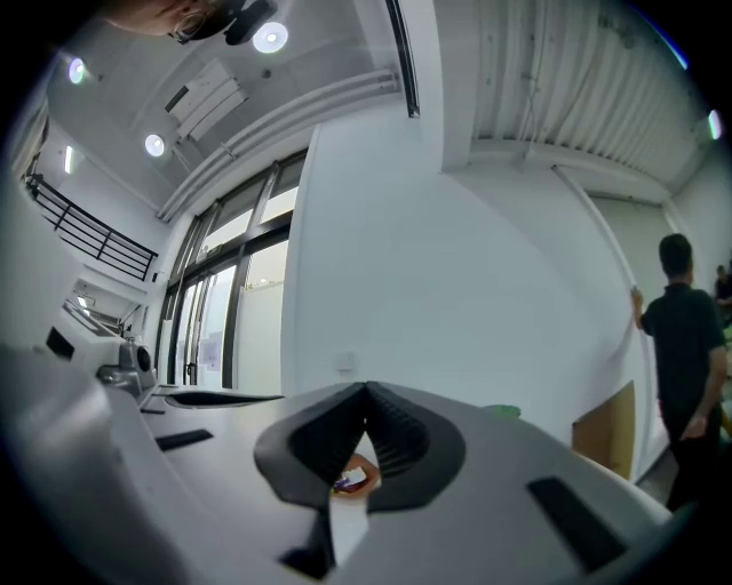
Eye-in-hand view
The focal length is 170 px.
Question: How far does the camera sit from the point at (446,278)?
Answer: 79.8 centimetres

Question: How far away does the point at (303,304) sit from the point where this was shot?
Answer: 95.7 centimetres

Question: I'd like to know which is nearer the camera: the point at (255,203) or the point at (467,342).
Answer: The point at (467,342)

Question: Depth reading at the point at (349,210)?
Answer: 110.2 centimetres

